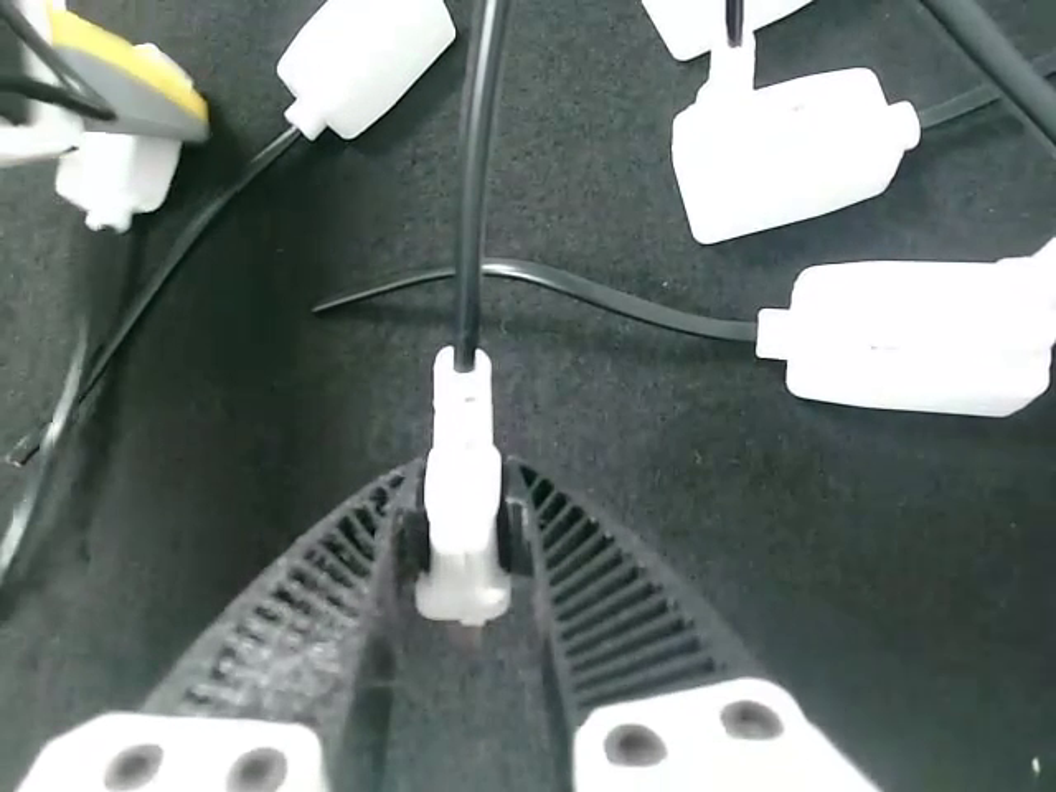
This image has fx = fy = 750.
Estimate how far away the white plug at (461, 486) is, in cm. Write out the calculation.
Actual size ≈ 1.2 cm
Opposite edges: (424, 484), (500, 490)
Size in the image = √((500 - 424)² + (490 - 484)²) = 76 px
Distance from the camera = focal length · actual size / size in the image = 750 · 1.2 / 76 = 11.8 cm
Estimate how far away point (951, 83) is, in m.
0.19
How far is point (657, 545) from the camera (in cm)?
17.5
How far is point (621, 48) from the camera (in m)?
0.21
